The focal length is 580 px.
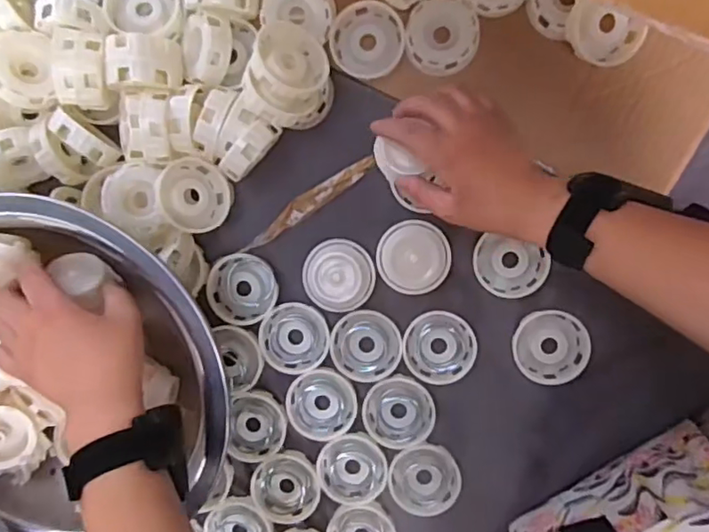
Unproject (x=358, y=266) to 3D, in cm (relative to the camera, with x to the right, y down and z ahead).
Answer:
(0.3, 0.0, 48.9)

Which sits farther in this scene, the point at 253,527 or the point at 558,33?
the point at 253,527

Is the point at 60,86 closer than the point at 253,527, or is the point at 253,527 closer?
the point at 60,86

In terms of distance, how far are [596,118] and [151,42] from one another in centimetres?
36.2

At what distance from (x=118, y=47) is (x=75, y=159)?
0.111 m

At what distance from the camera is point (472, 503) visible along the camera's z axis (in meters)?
0.515

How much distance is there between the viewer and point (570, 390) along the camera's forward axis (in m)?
0.499

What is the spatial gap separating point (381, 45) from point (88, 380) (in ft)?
1.117

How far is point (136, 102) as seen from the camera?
452mm

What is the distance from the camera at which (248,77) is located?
0.453 m

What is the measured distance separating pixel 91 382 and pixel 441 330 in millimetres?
277

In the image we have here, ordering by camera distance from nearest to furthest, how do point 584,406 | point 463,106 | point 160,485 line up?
point 160,485, point 463,106, point 584,406

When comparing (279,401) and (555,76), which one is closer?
(555,76)

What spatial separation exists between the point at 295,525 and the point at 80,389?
26.1 centimetres

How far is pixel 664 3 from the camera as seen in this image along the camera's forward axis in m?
0.214

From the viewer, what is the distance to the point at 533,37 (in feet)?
1.530

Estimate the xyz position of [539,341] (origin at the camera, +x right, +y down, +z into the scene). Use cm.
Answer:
(15.7, 6.4, 48.9)

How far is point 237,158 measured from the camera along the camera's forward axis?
0.461 m

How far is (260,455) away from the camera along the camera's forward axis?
20.53 inches

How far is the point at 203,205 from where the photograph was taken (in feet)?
1.609

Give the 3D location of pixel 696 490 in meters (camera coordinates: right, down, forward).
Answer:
(0.218, 0.143, 0.367)

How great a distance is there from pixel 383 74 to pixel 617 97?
0.188m

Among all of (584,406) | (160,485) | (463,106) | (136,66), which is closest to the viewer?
(160,485)
